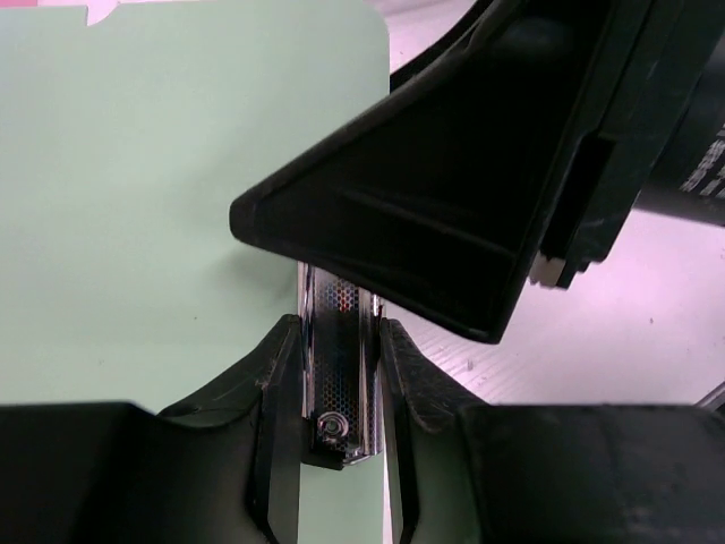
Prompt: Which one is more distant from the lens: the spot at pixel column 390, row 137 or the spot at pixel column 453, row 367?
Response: spot at pixel column 453, row 367

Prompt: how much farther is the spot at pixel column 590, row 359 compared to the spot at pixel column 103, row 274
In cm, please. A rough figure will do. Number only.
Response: 9

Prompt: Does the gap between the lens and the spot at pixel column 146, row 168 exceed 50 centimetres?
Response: No

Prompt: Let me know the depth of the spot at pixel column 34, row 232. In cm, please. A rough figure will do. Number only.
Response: 21

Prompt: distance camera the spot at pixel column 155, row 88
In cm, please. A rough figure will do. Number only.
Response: 22

